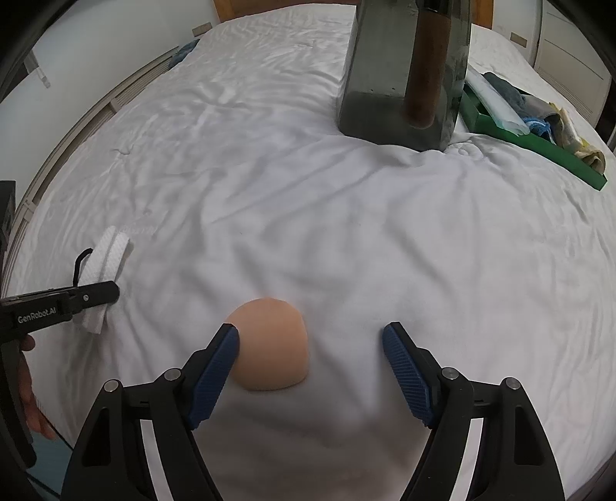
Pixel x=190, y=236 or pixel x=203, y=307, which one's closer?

pixel x=203, y=307

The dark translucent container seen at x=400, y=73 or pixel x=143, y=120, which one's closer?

dark translucent container seen at x=400, y=73

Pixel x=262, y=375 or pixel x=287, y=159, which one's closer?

pixel x=262, y=375

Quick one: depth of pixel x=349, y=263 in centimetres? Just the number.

13.0

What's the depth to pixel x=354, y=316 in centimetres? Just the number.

11.6

